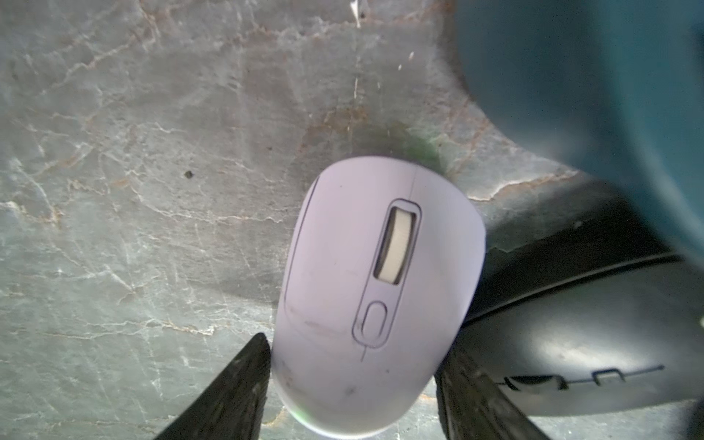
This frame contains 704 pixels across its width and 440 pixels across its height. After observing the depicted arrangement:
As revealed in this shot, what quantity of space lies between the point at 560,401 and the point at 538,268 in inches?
1.67

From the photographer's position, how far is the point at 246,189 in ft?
0.31

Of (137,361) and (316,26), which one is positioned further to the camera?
(137,361)

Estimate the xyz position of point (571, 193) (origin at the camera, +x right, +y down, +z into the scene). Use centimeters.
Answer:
(7.6, -0.6, 8.5)

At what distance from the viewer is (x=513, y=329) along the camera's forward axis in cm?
8.0

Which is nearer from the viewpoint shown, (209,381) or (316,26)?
(316,26)

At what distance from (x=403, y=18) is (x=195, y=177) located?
8.9 centimetres

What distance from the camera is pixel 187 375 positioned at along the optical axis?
12.7cm

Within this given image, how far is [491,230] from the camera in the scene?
3.60 inches

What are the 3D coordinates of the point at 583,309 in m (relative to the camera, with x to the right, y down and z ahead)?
(0.067, 0.027, 0.071)

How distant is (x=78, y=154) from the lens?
0.10m

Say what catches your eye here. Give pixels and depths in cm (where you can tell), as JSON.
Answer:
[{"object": "black mouse", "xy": [578, 354], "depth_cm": 7.4}, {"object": "lilac mouse", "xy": [373, 274]}]

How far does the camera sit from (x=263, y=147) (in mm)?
89

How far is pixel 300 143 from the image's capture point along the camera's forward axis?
0.09m

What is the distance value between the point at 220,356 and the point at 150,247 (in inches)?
2.33

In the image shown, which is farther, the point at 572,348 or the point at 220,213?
the point at 220,213

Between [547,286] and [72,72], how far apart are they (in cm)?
17.4

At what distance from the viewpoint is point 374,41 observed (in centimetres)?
7.7
